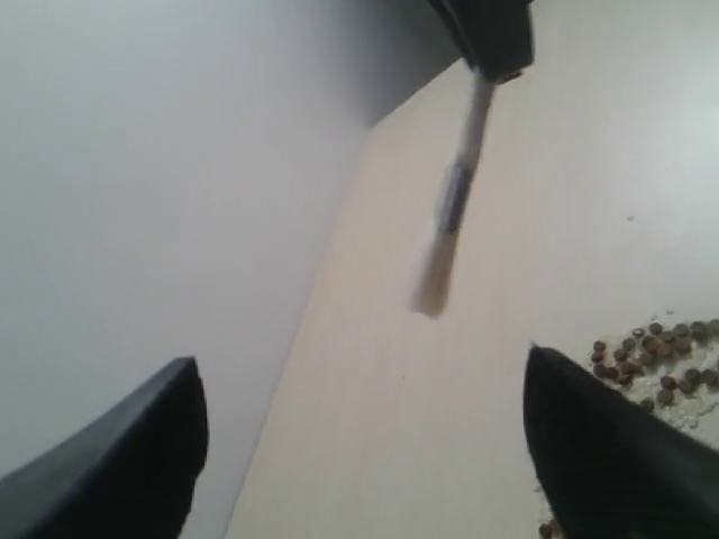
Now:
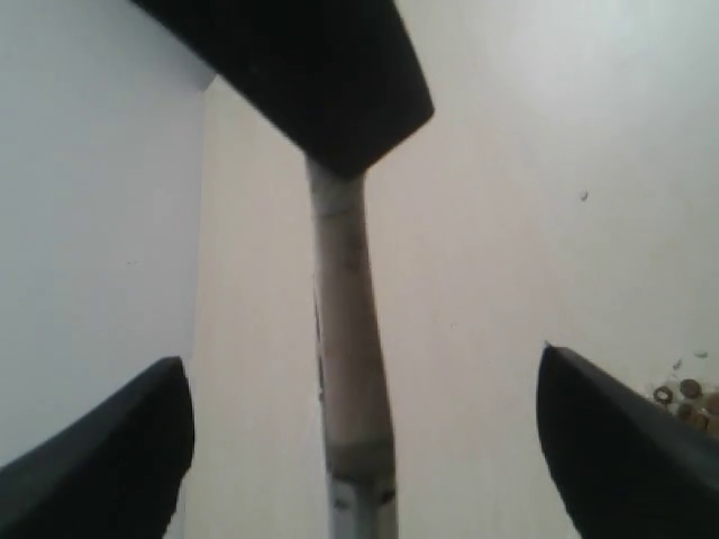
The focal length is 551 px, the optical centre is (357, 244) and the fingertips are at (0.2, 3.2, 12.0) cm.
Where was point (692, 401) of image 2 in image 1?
[655, 336]
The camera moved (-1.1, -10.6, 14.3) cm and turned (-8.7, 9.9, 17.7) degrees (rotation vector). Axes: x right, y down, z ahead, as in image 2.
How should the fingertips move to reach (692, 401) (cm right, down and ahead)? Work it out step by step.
Match in image 1: (655, 336)
Lens distortion: small
Corrected for the turn = (655, 336) rotated by (8.7, -9.9, -17.7) degrees = (542, 175)
Disparity in y = 175 - 401 = -226 px
Pixels from centre = 175 - 244 = -69 px
Depth = (focal length × move down - pixels from centre × move ahead) / disparity = (551 × (-10.6) - (-69) × 14.3) / (-226) = (-5840.6 - (-986.7)) / (-226) = -4853.9 / (-226) = 21.5 cm
Right of the camera ≈ 12.9 cm
Down from the camera ≈ 6.0 cm
From the fingertips = (right, down, depth) - fingertips = (12.9, 6.0, 21.5) - (0.2, 3.2, 12.0) = (12.7, 2.8, 9.5) cm
If I closed now, would that point be between the fingertips? no
